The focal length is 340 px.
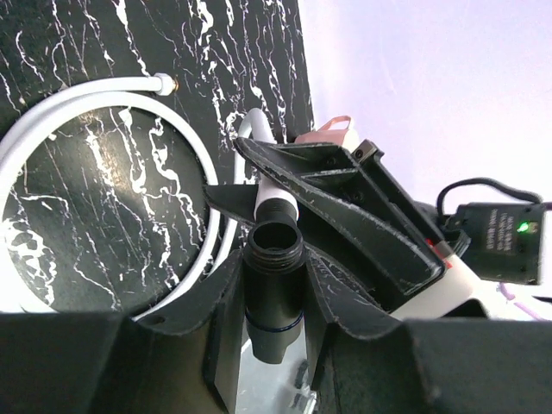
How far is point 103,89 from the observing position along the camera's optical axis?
0.333 metres

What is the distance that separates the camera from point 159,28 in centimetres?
39.2

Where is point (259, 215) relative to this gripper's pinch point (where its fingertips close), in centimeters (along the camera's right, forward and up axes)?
(-0.6, 0.7, 1.7)

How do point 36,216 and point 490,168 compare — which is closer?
point 36,216

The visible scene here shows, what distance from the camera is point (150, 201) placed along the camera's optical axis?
409 millimetres

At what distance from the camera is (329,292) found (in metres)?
0.093

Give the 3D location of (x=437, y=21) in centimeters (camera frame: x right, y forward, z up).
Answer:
(28.2, 58.5, 33.1)

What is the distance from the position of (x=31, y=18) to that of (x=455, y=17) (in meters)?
0.613

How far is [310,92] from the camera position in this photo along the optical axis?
69.8cm

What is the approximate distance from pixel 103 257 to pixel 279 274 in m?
0.312

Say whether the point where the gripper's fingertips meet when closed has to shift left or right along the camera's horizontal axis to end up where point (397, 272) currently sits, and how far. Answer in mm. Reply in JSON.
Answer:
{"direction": "right", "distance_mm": 66}

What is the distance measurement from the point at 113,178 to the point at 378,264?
30.4 cm

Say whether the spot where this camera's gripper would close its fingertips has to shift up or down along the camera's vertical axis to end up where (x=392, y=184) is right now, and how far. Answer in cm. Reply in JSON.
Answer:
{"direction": "up", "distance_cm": 3.6}

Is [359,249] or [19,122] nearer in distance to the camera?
[359,249]

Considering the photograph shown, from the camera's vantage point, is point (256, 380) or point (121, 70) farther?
point (256, 380)

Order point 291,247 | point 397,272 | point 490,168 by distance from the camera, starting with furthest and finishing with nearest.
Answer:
point 490,168 → point 397,272 → point 291,247

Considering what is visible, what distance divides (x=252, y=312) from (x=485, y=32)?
651 mm

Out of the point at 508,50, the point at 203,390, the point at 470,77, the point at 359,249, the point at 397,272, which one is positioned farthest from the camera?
the point at 470,77

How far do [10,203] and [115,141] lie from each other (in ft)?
0.378

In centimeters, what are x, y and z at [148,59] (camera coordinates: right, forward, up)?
(-14.8, 38.5, 17.4)

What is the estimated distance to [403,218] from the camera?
0.193m

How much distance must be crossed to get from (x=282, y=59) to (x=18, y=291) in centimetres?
52.3

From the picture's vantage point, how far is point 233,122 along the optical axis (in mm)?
516

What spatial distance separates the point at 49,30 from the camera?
0.300 m

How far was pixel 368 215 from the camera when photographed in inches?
7.01

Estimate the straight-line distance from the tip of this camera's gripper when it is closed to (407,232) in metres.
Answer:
0.082

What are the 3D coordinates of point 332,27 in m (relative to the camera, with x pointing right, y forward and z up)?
(0.112, 0.680, 0.373)
